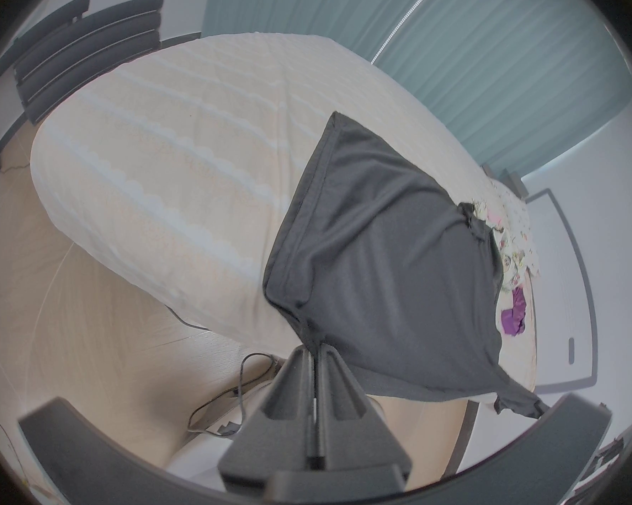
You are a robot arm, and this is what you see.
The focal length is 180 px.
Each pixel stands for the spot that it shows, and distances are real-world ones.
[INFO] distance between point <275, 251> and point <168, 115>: 22.9 cm
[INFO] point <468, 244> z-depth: 37.8 cm
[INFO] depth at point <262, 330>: 17.0 cm
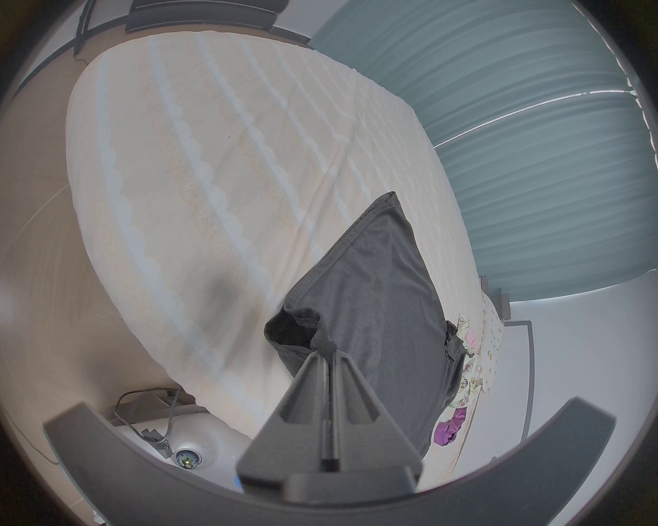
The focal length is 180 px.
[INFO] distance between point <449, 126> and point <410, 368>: 163.0 cm
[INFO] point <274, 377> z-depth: 14.5 cm
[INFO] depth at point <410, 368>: 29.0 cm
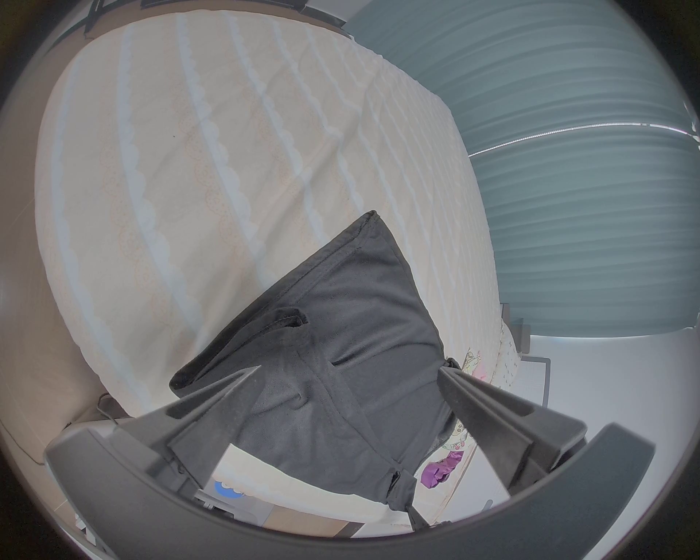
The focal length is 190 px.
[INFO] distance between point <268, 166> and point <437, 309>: 39.8 cm
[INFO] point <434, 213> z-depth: 40.5 cm
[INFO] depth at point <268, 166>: 16.4 cm
